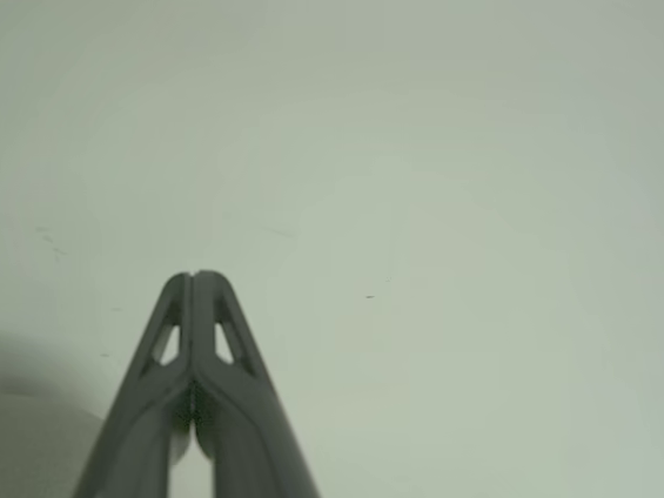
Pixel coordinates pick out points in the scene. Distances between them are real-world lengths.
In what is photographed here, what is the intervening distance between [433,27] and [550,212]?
0.204 meters

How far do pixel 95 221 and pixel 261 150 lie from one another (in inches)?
8.54

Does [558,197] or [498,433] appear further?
[498,433]

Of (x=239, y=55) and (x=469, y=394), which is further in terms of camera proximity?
(x=469, y=394)

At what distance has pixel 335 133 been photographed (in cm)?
55.3

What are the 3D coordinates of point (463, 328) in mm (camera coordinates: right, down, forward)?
(137, 86, 659)

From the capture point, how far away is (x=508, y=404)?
0.716 m

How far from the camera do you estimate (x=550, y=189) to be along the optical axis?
22.65 inches

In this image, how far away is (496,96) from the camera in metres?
0.531

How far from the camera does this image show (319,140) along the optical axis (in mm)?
557

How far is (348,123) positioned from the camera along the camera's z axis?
1.799 feet

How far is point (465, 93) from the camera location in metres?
0.530

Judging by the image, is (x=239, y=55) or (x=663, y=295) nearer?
(x=239, y=55)

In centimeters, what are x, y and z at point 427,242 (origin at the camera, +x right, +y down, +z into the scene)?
(9.0, -0.6, 59.8)

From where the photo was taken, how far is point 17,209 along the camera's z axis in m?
0.613

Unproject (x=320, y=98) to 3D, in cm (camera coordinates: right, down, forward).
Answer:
(-1.2, -13.9, 54.0)

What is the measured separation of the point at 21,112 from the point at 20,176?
8.0cm

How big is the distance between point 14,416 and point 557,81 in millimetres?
649

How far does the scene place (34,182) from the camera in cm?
59.6

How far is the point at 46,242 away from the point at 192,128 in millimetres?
246

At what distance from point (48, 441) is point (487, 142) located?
55.4 cm
